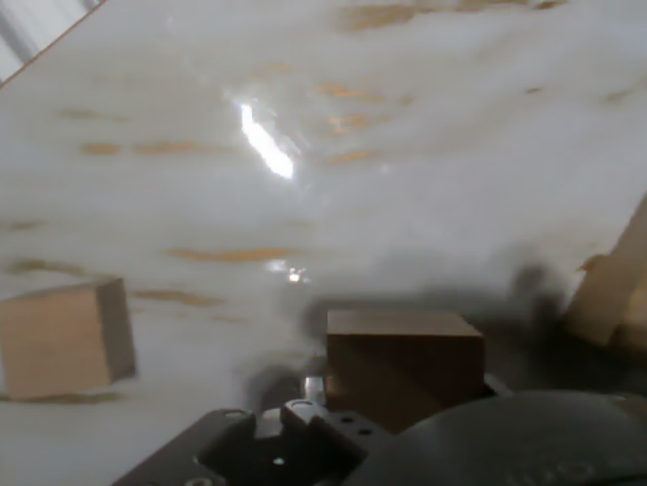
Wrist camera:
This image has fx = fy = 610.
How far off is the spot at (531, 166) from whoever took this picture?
13.7 inches

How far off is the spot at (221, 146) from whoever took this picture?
13.3 inches

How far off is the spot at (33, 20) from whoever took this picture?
13.0 inches

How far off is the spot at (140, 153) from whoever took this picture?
13.2 inches

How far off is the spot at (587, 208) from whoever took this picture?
13.8 inches

